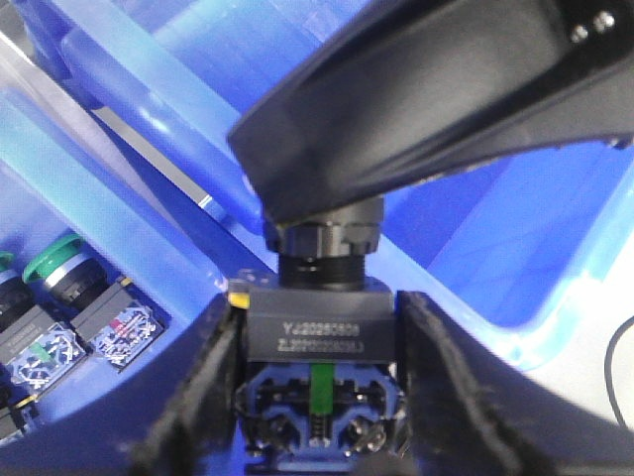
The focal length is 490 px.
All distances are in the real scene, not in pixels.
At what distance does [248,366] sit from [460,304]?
3.89 inches

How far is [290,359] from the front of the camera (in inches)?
3.88

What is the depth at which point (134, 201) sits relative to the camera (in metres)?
0.17

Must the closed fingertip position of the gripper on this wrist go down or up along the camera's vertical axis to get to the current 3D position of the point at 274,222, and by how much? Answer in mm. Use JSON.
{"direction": "up", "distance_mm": 32}

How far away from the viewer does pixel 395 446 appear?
0.336ft

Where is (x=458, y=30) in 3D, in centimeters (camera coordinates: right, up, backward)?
(2.4, 3.2, -8.3)

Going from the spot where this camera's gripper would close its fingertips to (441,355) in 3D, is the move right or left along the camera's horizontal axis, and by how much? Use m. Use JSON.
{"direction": "right", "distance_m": 0.021}

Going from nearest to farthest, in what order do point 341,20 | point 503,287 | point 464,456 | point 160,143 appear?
point 464,456 → point 160,143 → point 503,287 → point 341,20

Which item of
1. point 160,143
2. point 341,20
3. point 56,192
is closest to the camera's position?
point 56,192

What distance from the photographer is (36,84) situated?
327 mm

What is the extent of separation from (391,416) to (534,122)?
65mm

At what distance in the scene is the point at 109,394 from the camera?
7.2cm

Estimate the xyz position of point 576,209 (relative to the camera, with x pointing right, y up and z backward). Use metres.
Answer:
(0.117, 0.004, -0.223)

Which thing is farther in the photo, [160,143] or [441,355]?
[160,143]

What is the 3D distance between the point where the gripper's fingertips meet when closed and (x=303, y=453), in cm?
2.2

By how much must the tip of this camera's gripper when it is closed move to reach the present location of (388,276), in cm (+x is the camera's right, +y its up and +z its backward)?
(2.6, 1.2, -5.8)

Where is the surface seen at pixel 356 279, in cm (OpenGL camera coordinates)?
(0.8, -1.3, -10.6)

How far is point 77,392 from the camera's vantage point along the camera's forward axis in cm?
28.9

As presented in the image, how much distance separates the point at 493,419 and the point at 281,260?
0.184 ft

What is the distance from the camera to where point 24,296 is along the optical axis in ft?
0.89

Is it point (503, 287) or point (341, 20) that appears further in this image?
point (341, 20)

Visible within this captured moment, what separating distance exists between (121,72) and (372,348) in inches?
5.60

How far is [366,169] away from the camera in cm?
9.1

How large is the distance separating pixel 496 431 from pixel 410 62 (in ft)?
0.19

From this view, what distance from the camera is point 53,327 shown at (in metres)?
0.27

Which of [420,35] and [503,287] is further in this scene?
[503,287]
